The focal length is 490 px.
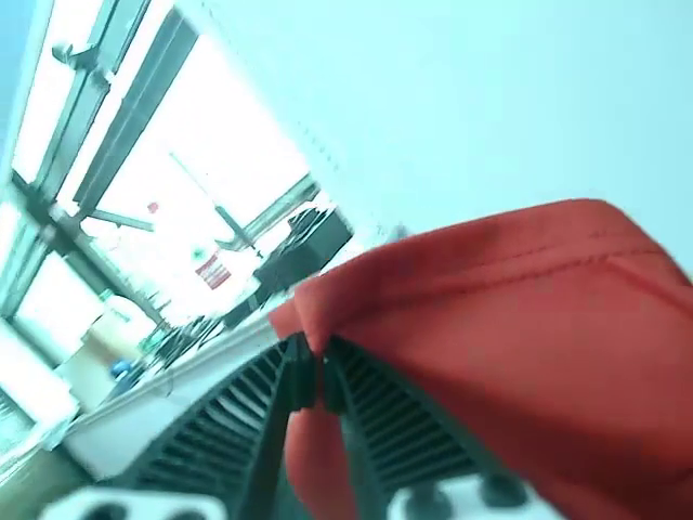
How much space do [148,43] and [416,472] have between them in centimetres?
107.4

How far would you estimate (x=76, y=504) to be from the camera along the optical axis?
2.73 inches

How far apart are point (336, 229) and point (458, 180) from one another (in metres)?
0.210

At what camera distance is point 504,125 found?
1.638 ft

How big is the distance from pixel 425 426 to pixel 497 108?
46.4cm

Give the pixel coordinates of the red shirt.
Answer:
[510,326]

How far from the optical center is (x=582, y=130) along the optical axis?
46.9 centimetres

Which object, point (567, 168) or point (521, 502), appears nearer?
point (521, 502)

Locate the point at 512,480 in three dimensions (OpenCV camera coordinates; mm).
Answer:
(26, 34, 77)

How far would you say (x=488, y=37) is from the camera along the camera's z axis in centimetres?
46.7

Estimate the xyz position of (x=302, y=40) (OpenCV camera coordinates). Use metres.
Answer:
(-0.047, -0.253, 0.561)

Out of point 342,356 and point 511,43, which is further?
point 511,43

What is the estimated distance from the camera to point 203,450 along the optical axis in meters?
0.088

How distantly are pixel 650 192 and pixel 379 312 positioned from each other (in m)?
0.445

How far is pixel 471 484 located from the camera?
7.6 centimetres

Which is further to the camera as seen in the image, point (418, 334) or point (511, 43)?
point (511, 43)

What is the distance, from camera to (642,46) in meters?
0.415

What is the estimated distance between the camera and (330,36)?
54.4cm
